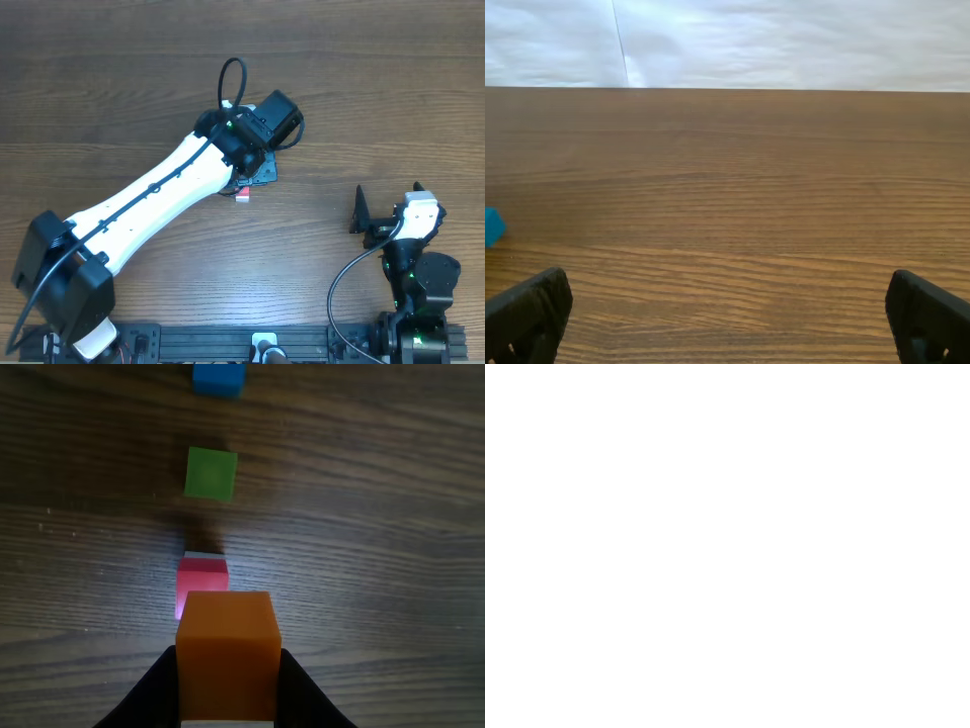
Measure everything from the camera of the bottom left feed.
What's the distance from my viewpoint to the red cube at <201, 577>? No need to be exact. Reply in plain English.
In this image, the depth of the red cube at <201, 577> is roughly 16 cm.
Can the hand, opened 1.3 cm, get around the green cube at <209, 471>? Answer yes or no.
No
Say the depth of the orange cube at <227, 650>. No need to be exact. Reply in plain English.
The orange cube at <227, 650> has a depth from the camera of 8 cm.
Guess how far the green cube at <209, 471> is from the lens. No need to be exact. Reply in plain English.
From the viewpoint of this photo, the green cube at <209, 471> is 17 cm away.
